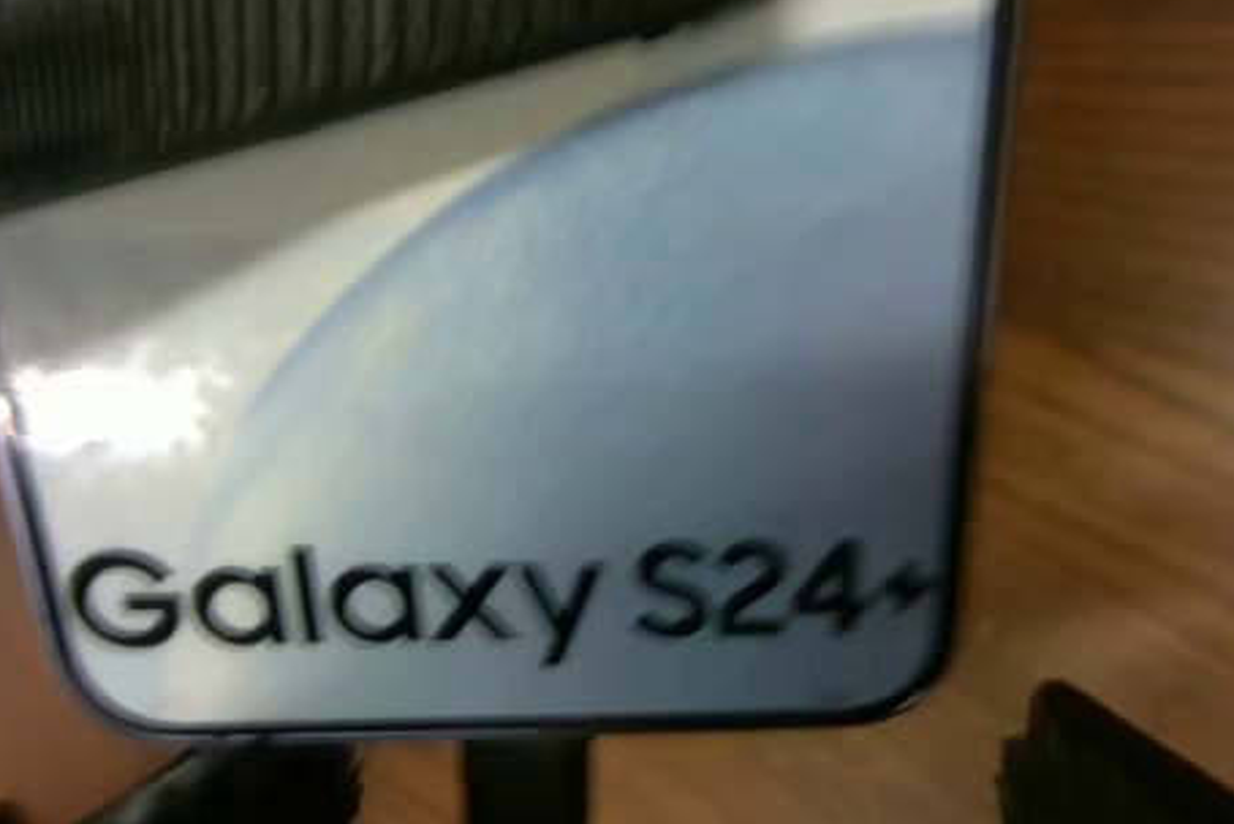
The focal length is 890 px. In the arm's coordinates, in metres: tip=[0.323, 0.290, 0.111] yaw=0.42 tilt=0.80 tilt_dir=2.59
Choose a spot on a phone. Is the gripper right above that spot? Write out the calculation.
Phone: at (479, 379)
Going straight down, the gripper lands at: (702, 722)
Offset right in the image ~ 0.005 m (as if seen from straight overhead; perspective puts the point's pixel left of the landing spot)
Offset up in the image ~ 0.028 m
Image right, in the arm's axes = (cos(yaw), sin(yaw)) = (cos(0.42), sin(0.42)) = (0.913, 0.408)
Image up, in the arm's axes = (-sin(yaw), cos(yaw)) = (-0.408, 0.913)
Move = offset right * image right + offset up * image up = 0.005 * (0.913, 0.408) + 0.028 * (-0.408, 0.913) = (-0.007, 0.028) m
Goal = tip + move = (0.323, 0.290) + (-0.007, 0.028) = (0.316, 0.318) m
Distance to move = sqrt((-0.007)**2 + 0.028**2) = 0.029 m
Lined up (within 0.02 m)? 0.029 >= 0.02, so no
